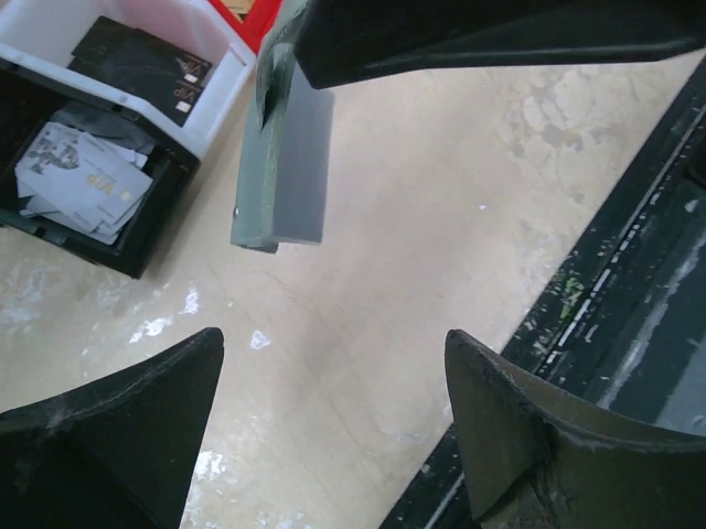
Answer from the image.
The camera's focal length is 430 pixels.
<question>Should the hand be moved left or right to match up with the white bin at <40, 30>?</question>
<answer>left</answer>
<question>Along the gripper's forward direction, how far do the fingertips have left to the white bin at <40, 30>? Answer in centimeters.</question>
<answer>32.8</answer>
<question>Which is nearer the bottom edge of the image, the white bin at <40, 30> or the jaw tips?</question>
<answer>the jaw tips</answer>
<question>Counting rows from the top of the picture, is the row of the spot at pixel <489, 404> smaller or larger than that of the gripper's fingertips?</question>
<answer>larger</answer>
